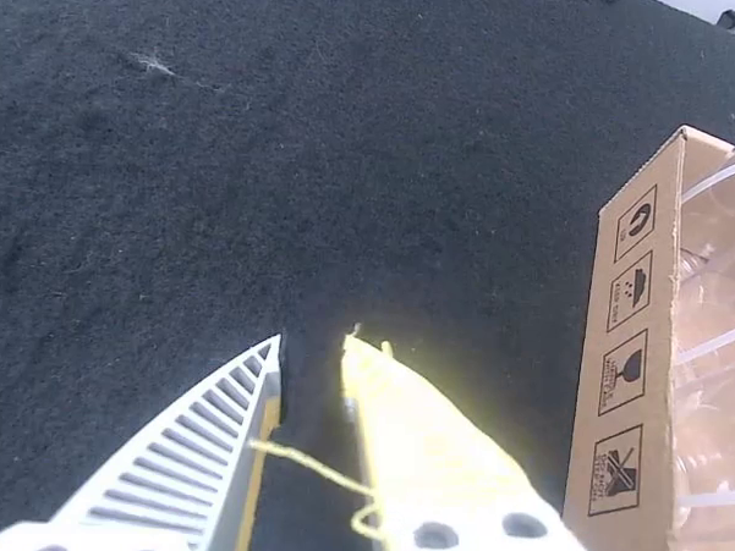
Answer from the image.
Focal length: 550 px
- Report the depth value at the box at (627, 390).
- 16.2 centimeters
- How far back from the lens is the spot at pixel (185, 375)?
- 17.8 centimeters
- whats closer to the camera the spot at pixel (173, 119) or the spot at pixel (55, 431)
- The spot at pixel (55, 431)
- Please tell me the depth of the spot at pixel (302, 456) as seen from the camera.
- 17.2 centimeters
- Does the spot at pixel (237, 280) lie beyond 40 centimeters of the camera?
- No
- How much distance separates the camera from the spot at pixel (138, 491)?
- 8.5 centimeters
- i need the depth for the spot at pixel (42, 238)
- 19.4 centimeters
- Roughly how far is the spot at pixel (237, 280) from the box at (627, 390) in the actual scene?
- 13.1 centimeters
